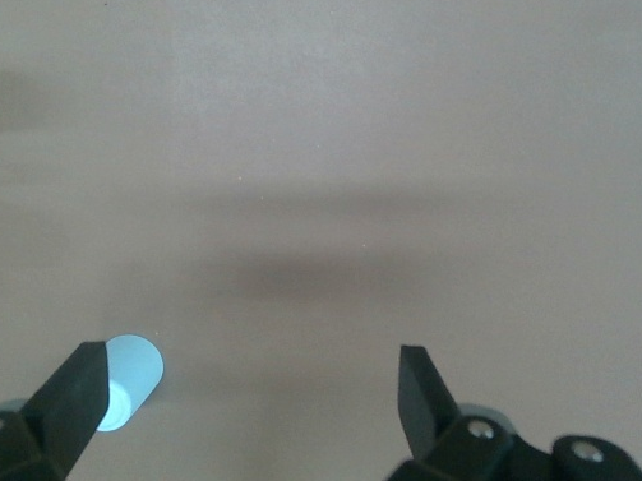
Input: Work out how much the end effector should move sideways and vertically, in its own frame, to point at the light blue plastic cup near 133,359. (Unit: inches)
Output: Move 6.2 inches left and 7.0 inches down.
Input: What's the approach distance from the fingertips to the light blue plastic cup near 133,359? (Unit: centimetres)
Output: 35.1 centimetres.
